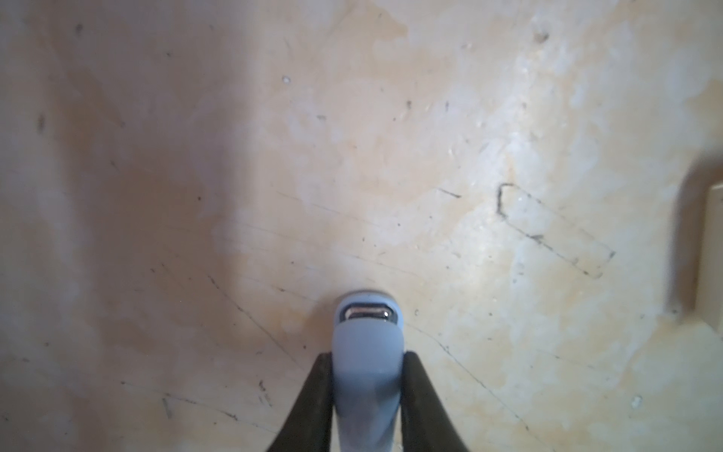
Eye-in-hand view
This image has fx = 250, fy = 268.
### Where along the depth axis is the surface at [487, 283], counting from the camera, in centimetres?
roughly 10.5 cm

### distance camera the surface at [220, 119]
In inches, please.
roughly 3.4 in

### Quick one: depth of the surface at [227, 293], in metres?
roughly 0.107 m

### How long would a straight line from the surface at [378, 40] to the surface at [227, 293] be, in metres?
roughly 0.106 m

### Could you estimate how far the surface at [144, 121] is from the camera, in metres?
roughly 0.087 m

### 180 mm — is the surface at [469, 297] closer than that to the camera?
yes

